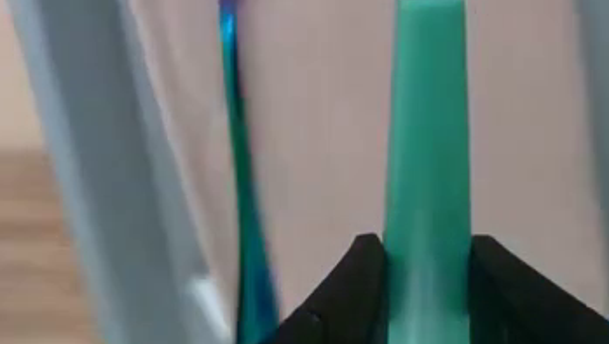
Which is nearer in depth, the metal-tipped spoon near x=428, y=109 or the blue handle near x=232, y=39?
That's the metal-tipped spoon.
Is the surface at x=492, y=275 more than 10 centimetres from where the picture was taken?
Nope.
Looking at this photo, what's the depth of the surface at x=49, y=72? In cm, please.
The camera is 18.2 centimetres from the surface at x=49, y=72.
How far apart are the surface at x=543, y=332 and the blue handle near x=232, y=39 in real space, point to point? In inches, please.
They're about 5.5 inches apart.
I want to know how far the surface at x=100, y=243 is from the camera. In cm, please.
Close to 19.8 centimetres.
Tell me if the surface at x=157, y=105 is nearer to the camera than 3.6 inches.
Nope.
